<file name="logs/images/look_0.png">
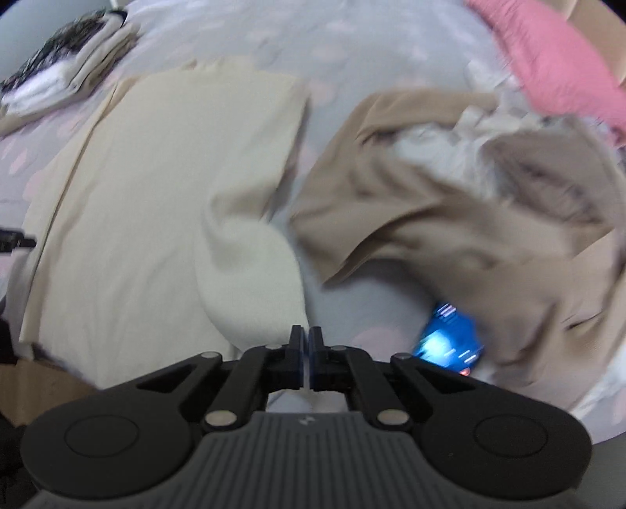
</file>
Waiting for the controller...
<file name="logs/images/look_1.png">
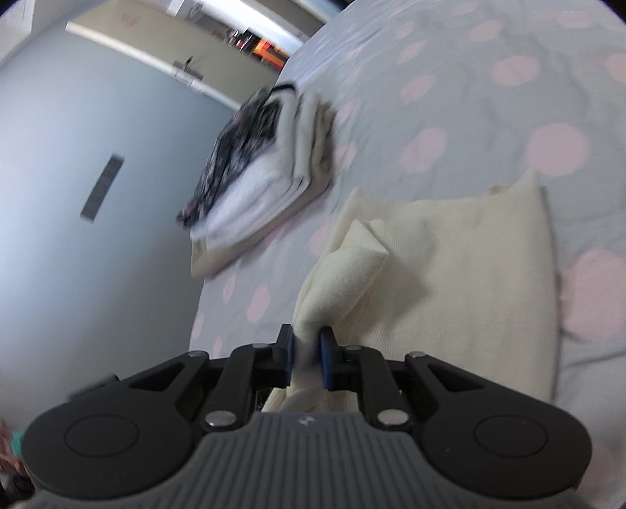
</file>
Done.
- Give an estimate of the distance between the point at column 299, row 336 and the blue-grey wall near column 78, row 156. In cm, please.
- 186.4 cm
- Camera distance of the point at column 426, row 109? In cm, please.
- 36.0 cm
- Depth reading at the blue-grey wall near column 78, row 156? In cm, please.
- 123.8 cm
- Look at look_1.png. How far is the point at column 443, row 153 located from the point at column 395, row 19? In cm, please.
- 58.6 cm
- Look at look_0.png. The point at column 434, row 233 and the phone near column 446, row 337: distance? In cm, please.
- 11.9 cm
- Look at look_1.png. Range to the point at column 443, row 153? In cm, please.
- 31.2 cm
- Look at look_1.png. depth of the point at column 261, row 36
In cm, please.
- 289.8 cm
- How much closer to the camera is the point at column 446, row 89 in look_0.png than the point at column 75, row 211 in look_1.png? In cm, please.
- 80.9 cm
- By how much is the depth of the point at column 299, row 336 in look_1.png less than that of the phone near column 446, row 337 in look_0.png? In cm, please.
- 14.8 cm
